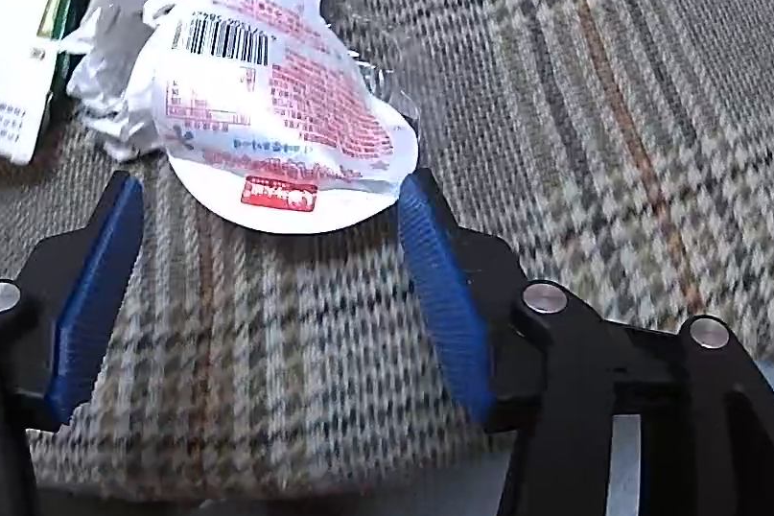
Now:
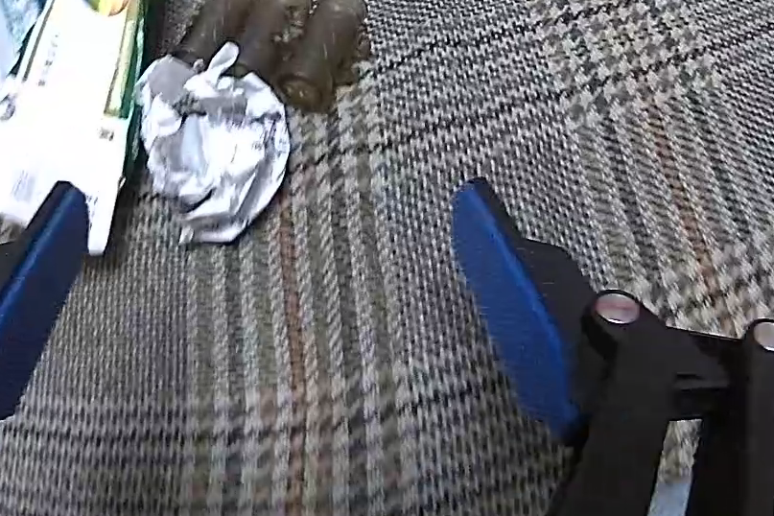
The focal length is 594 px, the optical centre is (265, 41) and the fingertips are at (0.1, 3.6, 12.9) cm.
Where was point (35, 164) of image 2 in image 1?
out of view
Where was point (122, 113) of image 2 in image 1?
[53, 34]
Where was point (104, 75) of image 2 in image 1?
[39, 1]
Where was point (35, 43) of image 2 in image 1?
out of view
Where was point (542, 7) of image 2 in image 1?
out of view
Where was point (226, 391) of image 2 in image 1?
[138, 298]
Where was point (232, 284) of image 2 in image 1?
[150, 192]
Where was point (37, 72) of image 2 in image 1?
out of view
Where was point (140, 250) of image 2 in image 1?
[68, 164]
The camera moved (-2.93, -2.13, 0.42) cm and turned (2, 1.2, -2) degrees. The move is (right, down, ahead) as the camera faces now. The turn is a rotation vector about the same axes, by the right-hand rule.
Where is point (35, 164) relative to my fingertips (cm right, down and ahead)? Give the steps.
Match in image 1: out of view, so can't triangulate
Depth by eye ≈ 15.9 cm
Right of the camera ≈ -6.6 cm
Down from the camera ≈ 3.5 cm
Offset = (right, down, depth) − fingertips = (-6.6, 3.5, 15.9) − (0.1, 3.6, 12.9) = (-6.7, -0.1, 3.0) cm
Between the fingers? no
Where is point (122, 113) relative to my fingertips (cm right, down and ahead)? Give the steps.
Match in image 1: (53, 34)
Lens distortion: too large to triangulate
Depth by eye ≈ 18.4 cm
Right of the camera ≈ -4.6 cm
Down from the camera ≈ 2.3 cm
Offset = (right, down, depth) − fingertips = (-4.6, 2.3, 18.4) − (0.1, 3.6, 12.9) = (-4.7, -1.3, 5.5) cm
Between the fingers? no
